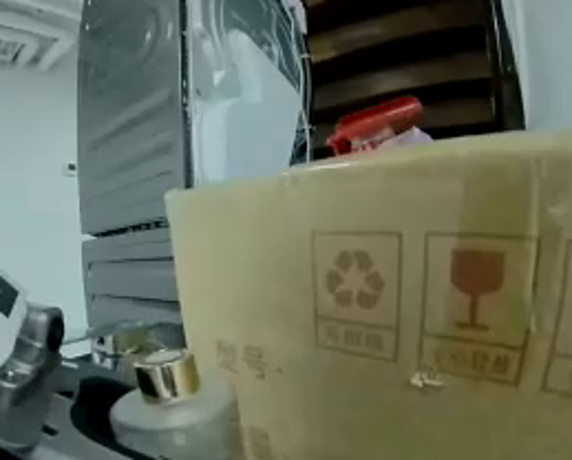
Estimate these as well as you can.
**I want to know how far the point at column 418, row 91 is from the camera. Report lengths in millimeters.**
The camera is 1833 mm from the point at column 418, row 91.

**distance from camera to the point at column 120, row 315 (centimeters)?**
The depth is 78.6 cm.

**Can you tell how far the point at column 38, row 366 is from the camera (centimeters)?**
Somewhere near 11.8 cm.

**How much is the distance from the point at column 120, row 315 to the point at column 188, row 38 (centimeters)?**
They're about 68.8 cm apart.

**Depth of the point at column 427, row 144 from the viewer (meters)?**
It's roughly 0.158 m from the lens.

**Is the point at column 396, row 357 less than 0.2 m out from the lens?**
yep

